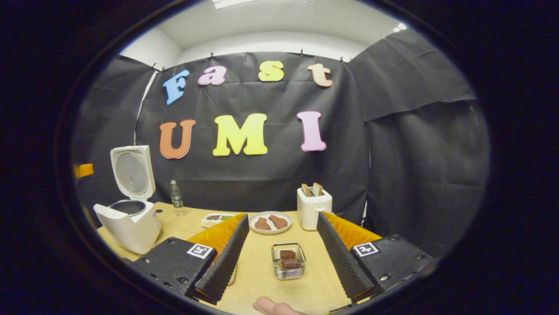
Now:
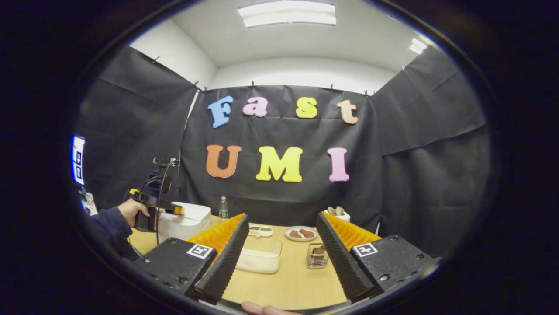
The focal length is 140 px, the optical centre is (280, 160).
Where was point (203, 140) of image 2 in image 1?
[157, 120]
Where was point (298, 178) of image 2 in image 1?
[263, 150]
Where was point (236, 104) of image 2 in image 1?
[191, 77]
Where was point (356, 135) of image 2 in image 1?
[331, 99]
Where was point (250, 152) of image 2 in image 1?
[205, 124]
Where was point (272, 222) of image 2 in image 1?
[237, 207]
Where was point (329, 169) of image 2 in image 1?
[300, 137]
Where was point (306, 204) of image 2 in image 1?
[276, 181]
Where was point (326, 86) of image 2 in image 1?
[296, 51]
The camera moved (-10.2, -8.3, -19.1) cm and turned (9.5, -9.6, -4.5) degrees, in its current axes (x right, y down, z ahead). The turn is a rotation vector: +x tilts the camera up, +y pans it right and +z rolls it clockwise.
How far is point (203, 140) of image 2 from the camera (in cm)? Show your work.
Match in image 1: (157, 120)
Lens distortion: too large to triangulate
Depth by eye ≈ 110.6 cm
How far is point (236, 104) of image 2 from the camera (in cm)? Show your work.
Match in image 1: (191, 77)
Lens distortion: too large to triangulate
Depth by eye ≈ 120.7 cm
